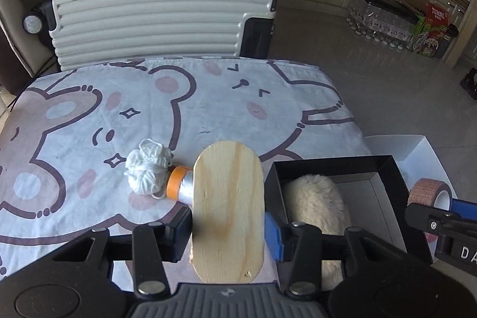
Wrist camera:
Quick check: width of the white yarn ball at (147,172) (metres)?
About 0.058m across.

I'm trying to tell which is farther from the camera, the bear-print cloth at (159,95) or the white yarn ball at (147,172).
The bear-print cloth sits farther back.

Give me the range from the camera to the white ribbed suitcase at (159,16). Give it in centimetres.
Approximately 43.4cm.

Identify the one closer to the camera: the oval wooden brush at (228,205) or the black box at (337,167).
The oval wooden brush is closer.

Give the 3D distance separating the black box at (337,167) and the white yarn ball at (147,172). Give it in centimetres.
Around 25.4cm.

